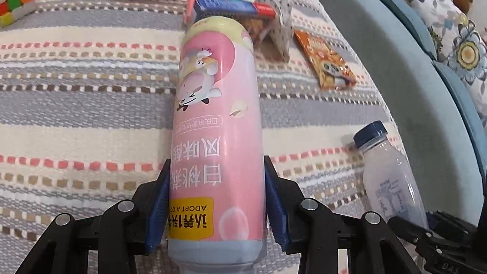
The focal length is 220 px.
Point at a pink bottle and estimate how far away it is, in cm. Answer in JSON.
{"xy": [217, 218], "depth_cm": 7.5}
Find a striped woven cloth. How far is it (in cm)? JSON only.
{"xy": [53, 110], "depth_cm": 14.2}
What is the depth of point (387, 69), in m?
0.62
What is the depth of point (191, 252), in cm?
7.1
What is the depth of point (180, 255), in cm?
7.2
